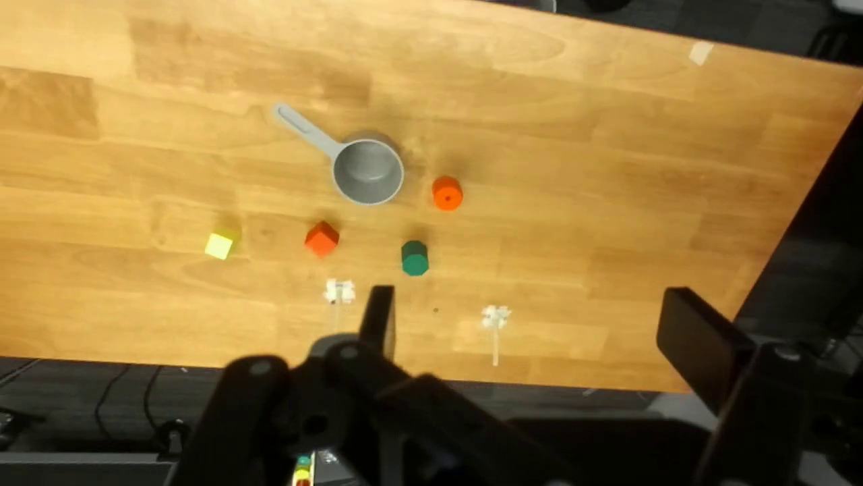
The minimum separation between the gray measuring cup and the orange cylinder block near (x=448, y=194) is 4 cm.
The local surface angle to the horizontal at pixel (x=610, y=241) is 0°.
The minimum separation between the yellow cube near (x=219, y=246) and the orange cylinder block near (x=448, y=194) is 27 cm.
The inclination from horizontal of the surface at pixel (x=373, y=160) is 2°.
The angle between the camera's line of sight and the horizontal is 59°.
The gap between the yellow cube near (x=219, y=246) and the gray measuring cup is 17 cm.
